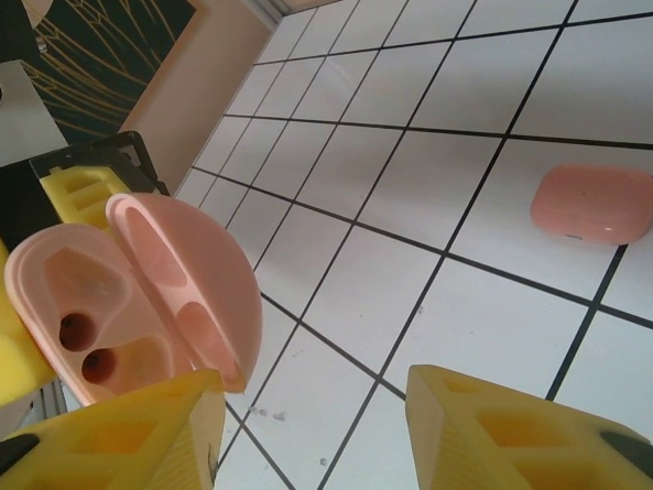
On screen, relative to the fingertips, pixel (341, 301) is higher.
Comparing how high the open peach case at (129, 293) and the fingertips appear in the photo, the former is higher.
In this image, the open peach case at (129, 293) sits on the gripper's left.
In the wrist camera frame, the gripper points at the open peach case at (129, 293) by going up.
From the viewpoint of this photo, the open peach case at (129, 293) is 89 mm away.
